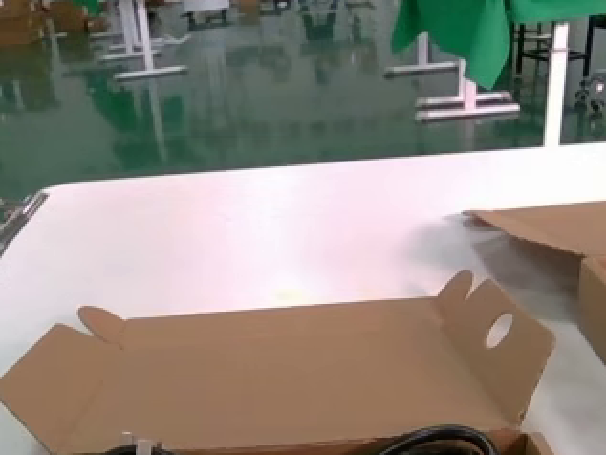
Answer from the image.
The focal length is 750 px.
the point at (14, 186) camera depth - 3.42 metres
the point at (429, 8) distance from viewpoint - 3.59 metres
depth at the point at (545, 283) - 0.57 metres
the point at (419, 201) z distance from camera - 0.73 metres
